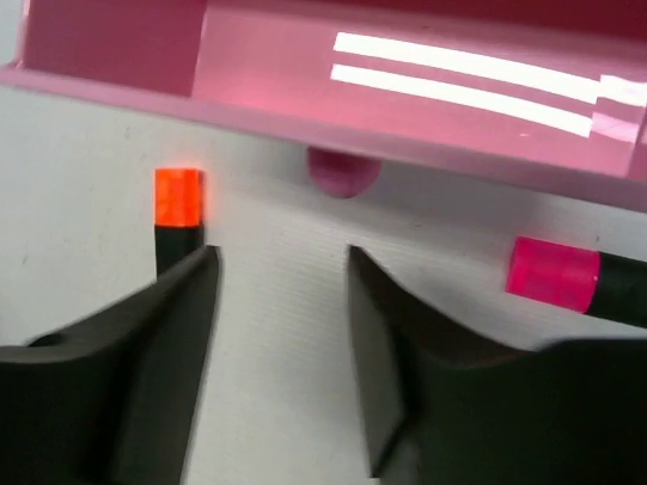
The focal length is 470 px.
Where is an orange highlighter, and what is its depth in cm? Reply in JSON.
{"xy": [178, 225], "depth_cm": 26.0}
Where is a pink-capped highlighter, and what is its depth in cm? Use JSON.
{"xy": [591, 282], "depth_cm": 19.1}
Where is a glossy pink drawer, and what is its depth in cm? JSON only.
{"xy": [506, 45], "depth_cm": 13.9}
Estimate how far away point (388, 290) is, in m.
0.106
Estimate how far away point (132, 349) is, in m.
0.074
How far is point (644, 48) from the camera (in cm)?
12.5
